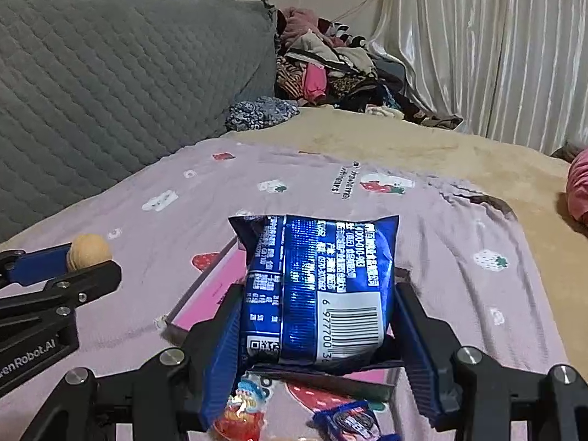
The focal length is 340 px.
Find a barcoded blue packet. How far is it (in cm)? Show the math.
Location: (320, 279)
Edges: (245, 293), (392, 293)
Apparent span = 392 − 245 = 147 px
Real span ≈ 4.8 cm
Distance = focal length × real span / apparent span = 340 × 4.8 / 147 = 11.1 cm
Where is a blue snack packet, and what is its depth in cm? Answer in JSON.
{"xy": [351, 425], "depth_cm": 29.4}
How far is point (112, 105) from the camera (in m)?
0.796
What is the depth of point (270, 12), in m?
1.722
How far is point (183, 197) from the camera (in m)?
0.736
